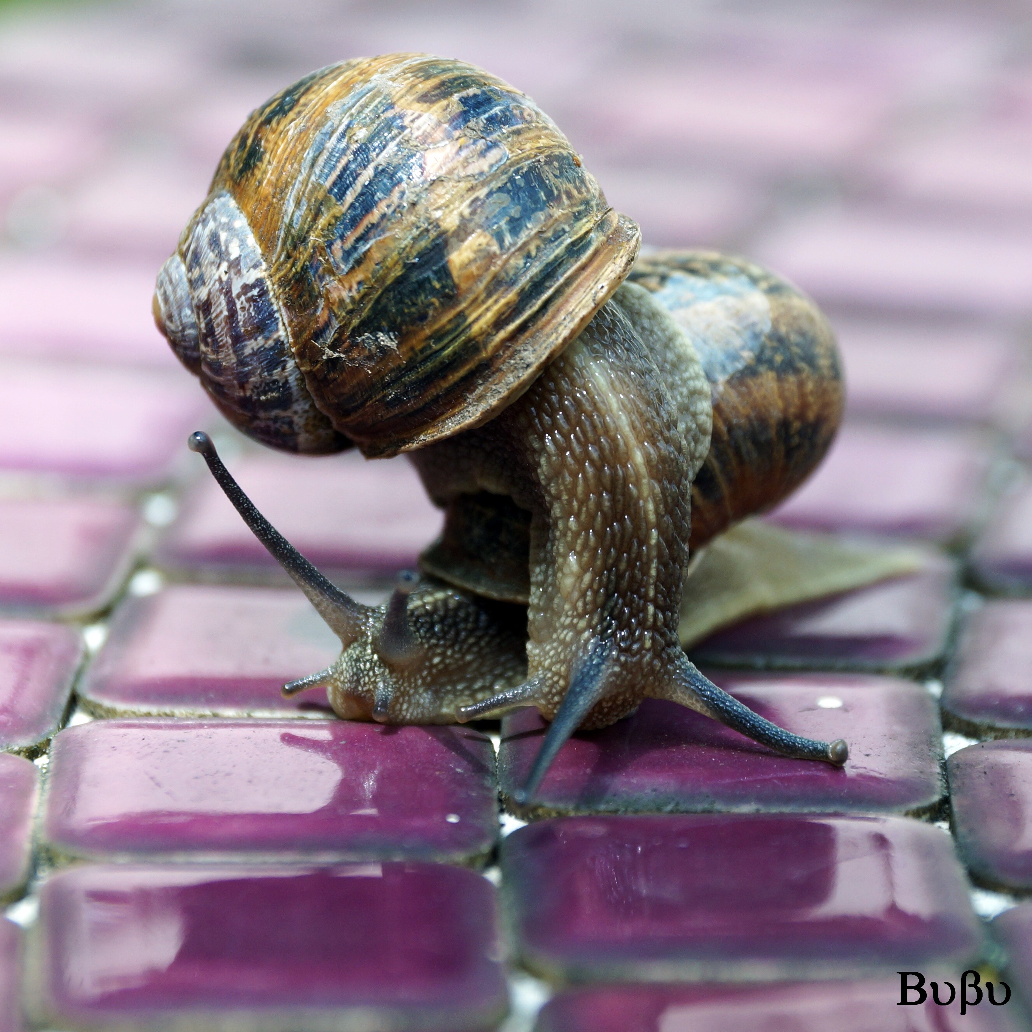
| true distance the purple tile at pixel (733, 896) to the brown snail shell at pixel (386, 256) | 47 millimeters. |
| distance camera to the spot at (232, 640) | 163 millimeters. |
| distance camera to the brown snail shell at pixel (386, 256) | 147 millimeters. |
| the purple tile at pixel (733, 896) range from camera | 134 millimeters. |
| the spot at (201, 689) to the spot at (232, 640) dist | 8 millimeters. |
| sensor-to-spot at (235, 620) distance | 166 millimeters. |
